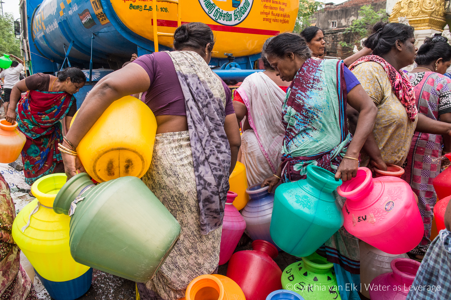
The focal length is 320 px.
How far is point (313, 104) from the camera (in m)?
1.430
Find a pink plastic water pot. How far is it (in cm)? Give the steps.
Position in the image: (382, 211)
Edges: (348, 180), (416, 245)
Span in the image = sqrt((416 - 348)**2 + (245 - 180)**2) = 94 px
True span ~ 35.6 cm
Depth = focal length * true span / span in the image = 320 * 35.6 / 94 = 121.2 cm
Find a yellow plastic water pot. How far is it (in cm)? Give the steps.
Position in the image: (47, 234)
Edges: (37, 179), (56, 280)
Span in the image = sqrt((56 - 37)**2 + (280 - 179)**2) = 103 px
True span ~ 40.1 cm
Depth = focal length * true span / span in the image = 320 * 40.1 / 103 = 124.6 cm
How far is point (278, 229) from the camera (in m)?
1.402
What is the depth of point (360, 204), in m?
1.285
